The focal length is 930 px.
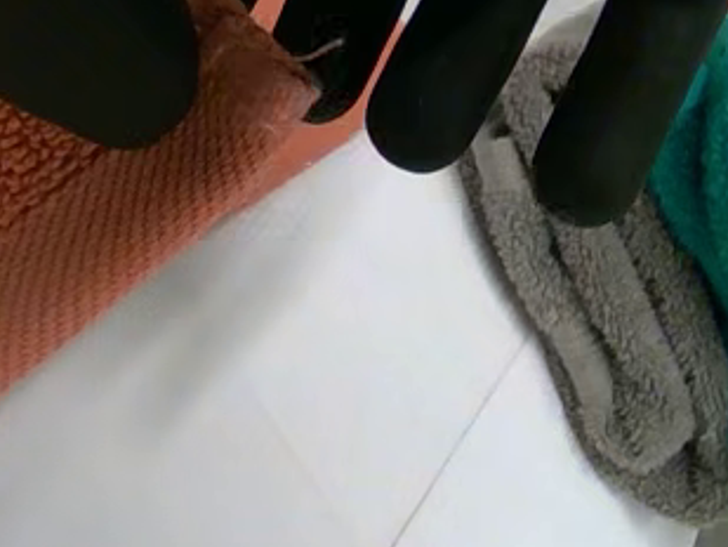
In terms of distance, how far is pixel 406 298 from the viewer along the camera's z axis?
30.5cm

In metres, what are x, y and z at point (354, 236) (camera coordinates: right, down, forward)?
(-0.003, -0.012, 0.294)

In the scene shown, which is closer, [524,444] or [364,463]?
[364,463]

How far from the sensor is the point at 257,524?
0.789 ft

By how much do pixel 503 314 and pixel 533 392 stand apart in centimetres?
3.0

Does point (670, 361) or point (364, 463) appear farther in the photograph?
point (670, 361)

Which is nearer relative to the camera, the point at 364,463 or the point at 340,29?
the point at 340,29

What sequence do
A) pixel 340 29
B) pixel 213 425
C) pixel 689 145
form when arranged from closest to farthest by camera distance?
pixel 340 29 < pixel 213 425 < pixel 689 145

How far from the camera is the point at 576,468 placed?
1.153ft

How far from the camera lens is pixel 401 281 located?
30.5 cm

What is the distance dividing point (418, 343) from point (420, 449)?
0.034m

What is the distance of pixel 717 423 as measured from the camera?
1.087 ft

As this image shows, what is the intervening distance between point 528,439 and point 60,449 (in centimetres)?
18.0

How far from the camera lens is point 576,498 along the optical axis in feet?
1.137

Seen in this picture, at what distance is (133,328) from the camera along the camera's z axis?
0.226 m

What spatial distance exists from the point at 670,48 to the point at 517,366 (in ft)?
0.748

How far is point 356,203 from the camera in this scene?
0.979ft

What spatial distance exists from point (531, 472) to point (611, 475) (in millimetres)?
43

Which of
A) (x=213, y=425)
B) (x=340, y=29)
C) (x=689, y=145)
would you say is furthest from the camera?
(x=689, y=145)

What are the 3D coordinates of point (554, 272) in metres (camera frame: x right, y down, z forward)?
(0.066, -0.001, 0.328)

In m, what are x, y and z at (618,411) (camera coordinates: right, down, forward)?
(0.089, 0.048, 0.338)

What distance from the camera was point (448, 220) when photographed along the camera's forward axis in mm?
332

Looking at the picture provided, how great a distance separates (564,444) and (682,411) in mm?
44
